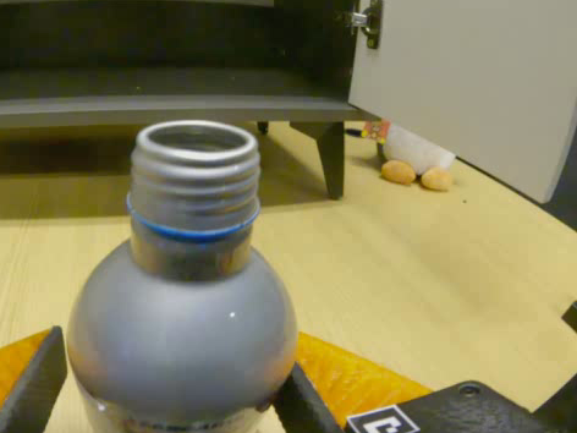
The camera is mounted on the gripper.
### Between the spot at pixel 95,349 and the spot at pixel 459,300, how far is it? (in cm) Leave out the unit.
34.8

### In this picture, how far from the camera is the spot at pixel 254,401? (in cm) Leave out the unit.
9.4

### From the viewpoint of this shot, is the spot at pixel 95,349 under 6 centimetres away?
Nope

